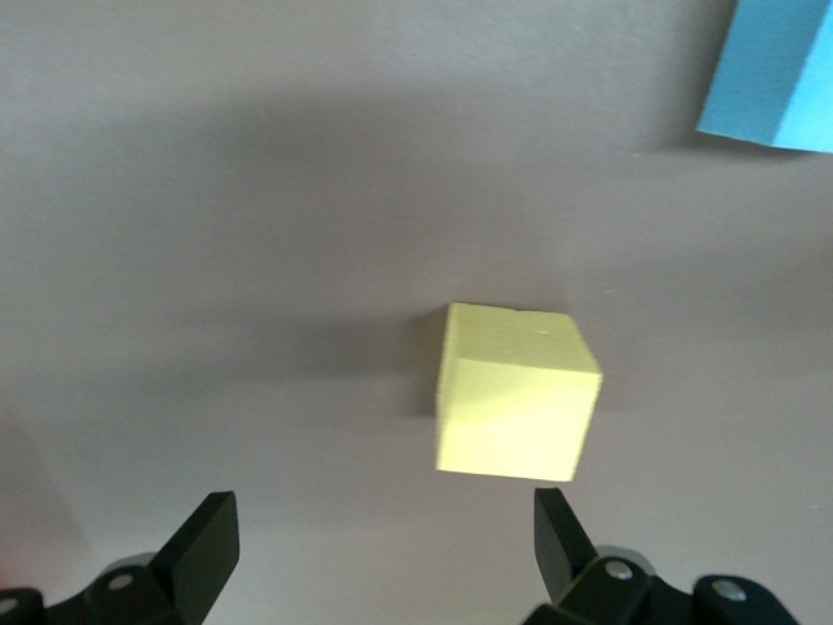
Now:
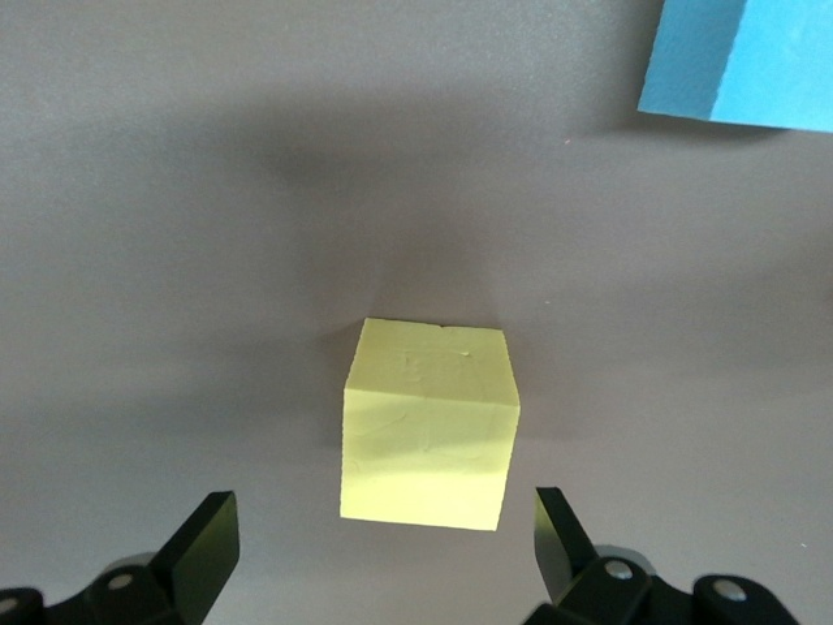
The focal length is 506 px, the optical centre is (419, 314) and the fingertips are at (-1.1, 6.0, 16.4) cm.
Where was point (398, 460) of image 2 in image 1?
[494, 420]
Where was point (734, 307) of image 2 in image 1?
[767, 297]
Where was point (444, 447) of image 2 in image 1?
[532, 409]
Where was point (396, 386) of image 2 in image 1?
[497, 356]
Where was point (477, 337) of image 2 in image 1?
[550, 320]
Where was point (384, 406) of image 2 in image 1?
[489, 373]
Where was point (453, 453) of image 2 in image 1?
[540, 414]
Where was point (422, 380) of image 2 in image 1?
[516, 353]
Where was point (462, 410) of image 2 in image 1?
[552, 377]
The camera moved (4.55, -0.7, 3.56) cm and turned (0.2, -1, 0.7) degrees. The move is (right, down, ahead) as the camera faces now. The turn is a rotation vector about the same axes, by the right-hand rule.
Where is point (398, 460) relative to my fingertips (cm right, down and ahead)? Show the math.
Match in image 1: (494, 420)
Lens distortion: small
With the camera's turn undone = (494, 420) rotated by (-0.2, 1, -0.7) degrees = (504, 421)
Disparity in x = 504 - 398 = 106 px
Pixels from centre = 504 - 419 = 85 px
Depth = (focal length * move right - pixels from centre * move ahead) / disparity = (506 * 4.55 - 85 * 3.56) / 106 = (2302.3 - 302.6) / 106 = 1999.7 / 106 = 18.9 cm
Right of the camera = (x - centre x) * depth / focal length = (398 - 419) * 18.9 / 506 = -0.8 cm
Down from the camera = (y - centre y) * depth / focal length = (460 - 314) * 18.9 / 506 = 5.5 cm
From the fingertips = (right, down, depth) - fingertips = (-0.8, 5.5, 18.9) - (-1.1, 6.0, 16.4) = (0.3, -0.5, 2.5) cm
Between the fingers? no
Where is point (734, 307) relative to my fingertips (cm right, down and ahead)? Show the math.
Match in image 1: (767, 297)
Lens distortion: small
With the camera's turn undone = (767, 297) rotated by (-0.2, 1, -0.7) degrees = (780, 294)
Disparity in x = 780 - 734 = 46 px
Pixels from centre = 780 - 419 = 361 px
Depth = (focal length * move right - pixels from centre * move ahead) / disparity = (506 * 4.55 - 361 * 3.56) / 46 = (2302.3 - 1285.16) / 46 = 1017.14 / 46 = 22.1 cm
Right of the camera: about 14.0 cm
Down from the camera: about -0.3 cm
From the fingertips = (right, down, depth) - fingertips = (14.0, -0.3, 22.1) - (-1.1, 6.0, 16.4) = (15.1, -6.3, 5.7) cm
Between the fingers? no
